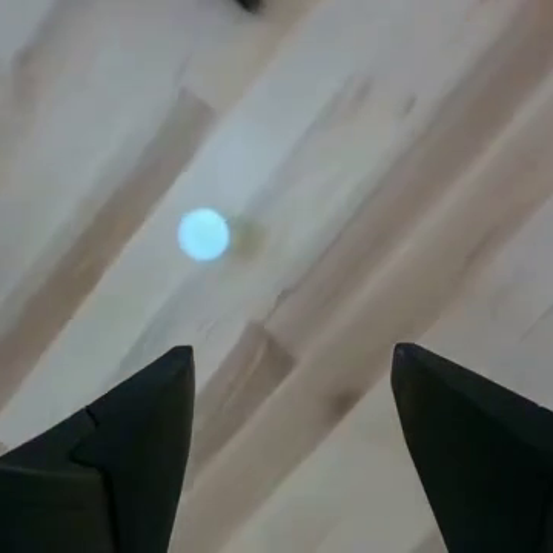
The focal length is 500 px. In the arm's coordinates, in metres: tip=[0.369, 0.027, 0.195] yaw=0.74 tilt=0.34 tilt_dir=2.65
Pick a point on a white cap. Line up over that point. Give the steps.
White cap: pixel (203, 229)
Spot straight below the gripper: (303, 303)
Gap right in the image ≈ -0.049 m
Gap up in the image ≈ 0.042 m
Image right, in the arm's axes = (cos(yaw), sin(yaw)) = (cos(0.74), sin(0.74)) = (0.738, 0.674)
Image up, in the arm's axes = (-sin(yaw), cos(yaw)) = (-0.674, 0.738)
Move = gap right · image right + gap up · image up = -0.049 · (0.738, 0.674) + 0.042 · (-0.674, 0.738) = (-0.064, -0.002) m
Target = tip + move = (0.369, 0.027) + (-0.064, -0.002) = (0.305, 0.025) m
Length of the move = √((-0.064)² + (-0.002)²) = 0.064 m
Lined up before moving (within 0.02 m)? 0.064 ≥ 0.02, so no
